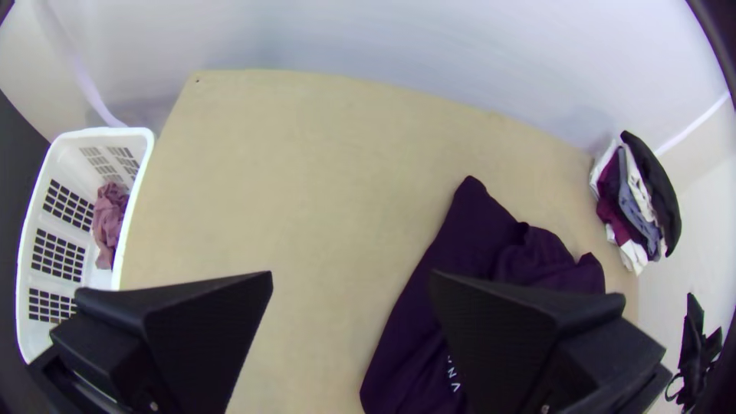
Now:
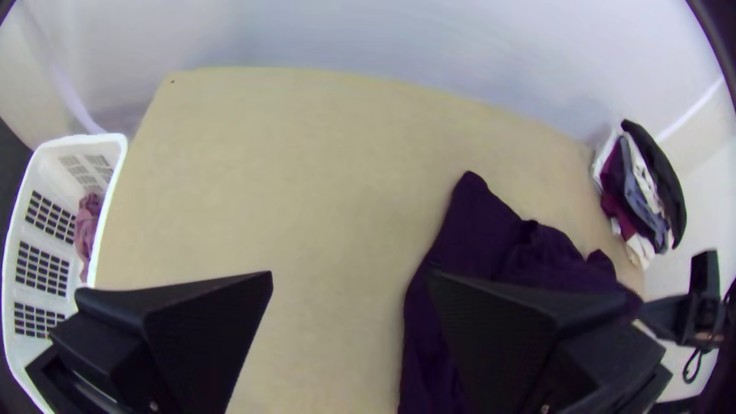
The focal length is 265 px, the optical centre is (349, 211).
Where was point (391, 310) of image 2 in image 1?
[393, 299]
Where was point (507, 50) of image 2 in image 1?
[512, 61]
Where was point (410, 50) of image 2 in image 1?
[420, 58]
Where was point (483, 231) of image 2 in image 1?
[479, 232]
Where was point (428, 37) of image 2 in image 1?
[438, 47]
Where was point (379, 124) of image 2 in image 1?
[389, 130]
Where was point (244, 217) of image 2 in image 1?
[265, 212]
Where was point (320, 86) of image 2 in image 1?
[335, 91]
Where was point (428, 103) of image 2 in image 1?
[435, 110]
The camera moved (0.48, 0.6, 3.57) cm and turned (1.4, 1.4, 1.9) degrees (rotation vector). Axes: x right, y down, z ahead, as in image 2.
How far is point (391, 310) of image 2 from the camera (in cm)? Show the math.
Match in image 1: (393, 299)
Lens distortion: small
Without the rotation = (393, 299) rotated by (-1.4, -1.4, -1.9) degrees = (390, 304)
Parallax in y = 304 - 310 = -6 px, too small to triangulate
Depth by eye ≈ 27.3 cm
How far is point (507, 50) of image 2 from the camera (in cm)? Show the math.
Match in image 1: (512, 61)
Lens distortion: too large to triangulate
Depth by eye ≈ 37.3 cm
